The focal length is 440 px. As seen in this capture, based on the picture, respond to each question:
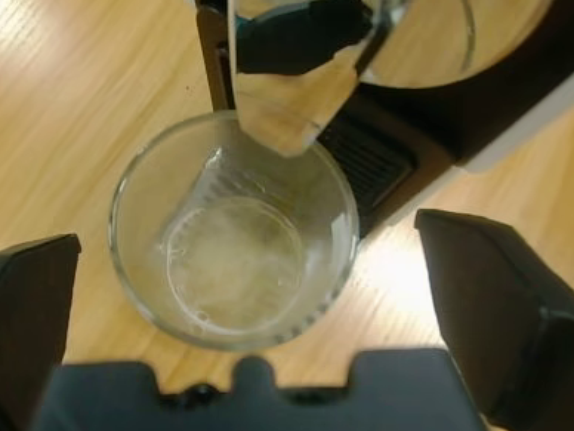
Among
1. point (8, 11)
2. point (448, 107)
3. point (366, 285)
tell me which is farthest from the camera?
point (8, 11)

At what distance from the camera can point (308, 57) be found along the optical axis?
82mm

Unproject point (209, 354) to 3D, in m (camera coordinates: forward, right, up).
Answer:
(0.217, -0.040, -0.071)

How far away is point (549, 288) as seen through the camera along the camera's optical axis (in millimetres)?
83

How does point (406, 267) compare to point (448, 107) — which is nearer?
point (448, 107)

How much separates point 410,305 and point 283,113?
0.17 metres

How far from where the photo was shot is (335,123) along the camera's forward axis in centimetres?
14.0

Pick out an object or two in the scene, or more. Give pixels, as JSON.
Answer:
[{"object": "glass", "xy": [234, 248]}]

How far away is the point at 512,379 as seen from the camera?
0.277 ft

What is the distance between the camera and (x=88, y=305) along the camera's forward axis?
0.22 m

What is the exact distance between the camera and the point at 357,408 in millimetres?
51

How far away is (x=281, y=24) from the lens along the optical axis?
80 mm

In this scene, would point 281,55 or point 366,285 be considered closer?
point 281,55

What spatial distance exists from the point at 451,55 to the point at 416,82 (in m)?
0.01

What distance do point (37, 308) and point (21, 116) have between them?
19.2 cm

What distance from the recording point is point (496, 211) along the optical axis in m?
0.26

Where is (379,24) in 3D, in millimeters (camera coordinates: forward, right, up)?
(73, 14, 29)

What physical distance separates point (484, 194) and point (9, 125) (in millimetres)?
270
